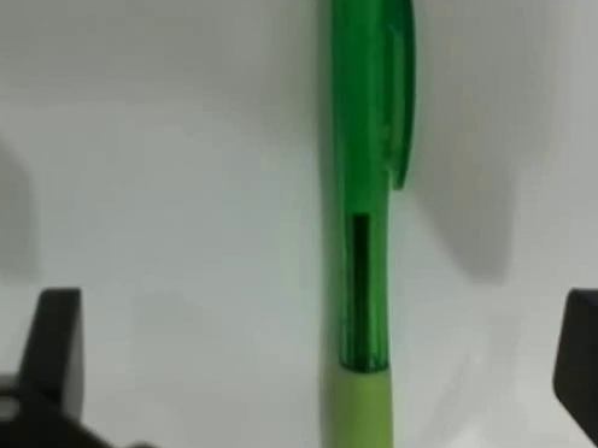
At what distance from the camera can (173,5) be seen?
0.161 metres

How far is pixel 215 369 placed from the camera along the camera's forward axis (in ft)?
0.609

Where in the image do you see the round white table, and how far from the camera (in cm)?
(157, 184), 17.1 cm

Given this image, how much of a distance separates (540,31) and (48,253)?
103 millimetres

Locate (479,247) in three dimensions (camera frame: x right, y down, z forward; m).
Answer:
(0.036, 0.005, 0.189)

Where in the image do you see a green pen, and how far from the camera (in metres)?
(362, 147), 0.171 metres

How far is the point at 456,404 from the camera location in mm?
200

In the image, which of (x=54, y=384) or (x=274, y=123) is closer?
(x=54, y=384)

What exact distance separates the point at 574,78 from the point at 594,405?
63mm

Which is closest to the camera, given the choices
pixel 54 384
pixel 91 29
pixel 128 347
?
pixel 54 384

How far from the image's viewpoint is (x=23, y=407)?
112 mm

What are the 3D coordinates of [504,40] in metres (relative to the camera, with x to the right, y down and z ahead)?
(0.038, -0.035, 0.176)

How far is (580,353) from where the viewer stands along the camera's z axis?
6.36 inches

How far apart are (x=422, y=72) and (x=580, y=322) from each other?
0.175 ft

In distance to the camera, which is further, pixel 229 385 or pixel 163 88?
pixel 229 385

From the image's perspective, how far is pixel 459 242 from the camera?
7.40 inches

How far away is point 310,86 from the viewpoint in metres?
0.171

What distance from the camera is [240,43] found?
16.6 cm

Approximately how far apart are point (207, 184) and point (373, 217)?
0.033 metres
